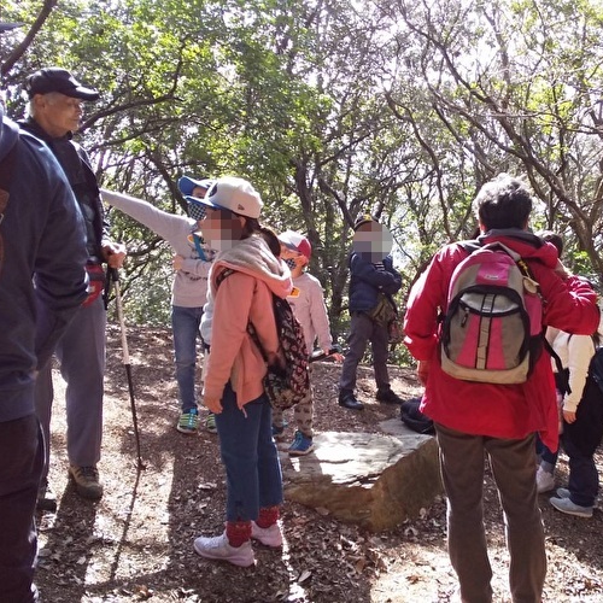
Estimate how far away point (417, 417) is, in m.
6.109
